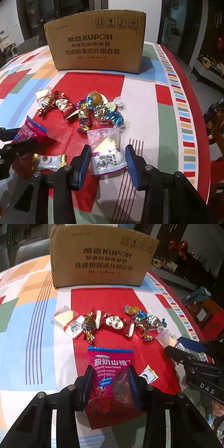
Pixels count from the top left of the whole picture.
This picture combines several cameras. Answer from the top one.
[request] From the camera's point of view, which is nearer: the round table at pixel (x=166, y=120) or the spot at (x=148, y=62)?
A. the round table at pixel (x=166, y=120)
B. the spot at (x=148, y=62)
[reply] A. the round table at pixel (x=166, y=120)
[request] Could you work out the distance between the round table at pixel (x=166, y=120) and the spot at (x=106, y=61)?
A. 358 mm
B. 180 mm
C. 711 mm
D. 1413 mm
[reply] B. 180 mm
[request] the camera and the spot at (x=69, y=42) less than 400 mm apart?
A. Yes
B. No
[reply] A. Yes
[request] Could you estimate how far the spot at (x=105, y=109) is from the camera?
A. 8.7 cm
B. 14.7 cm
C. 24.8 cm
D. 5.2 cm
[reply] B. 14.7 cm
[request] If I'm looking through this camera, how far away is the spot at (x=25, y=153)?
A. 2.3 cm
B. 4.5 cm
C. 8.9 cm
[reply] C. 8.9 cm
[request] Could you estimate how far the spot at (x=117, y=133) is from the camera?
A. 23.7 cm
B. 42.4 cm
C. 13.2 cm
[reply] C. 13.2 cm
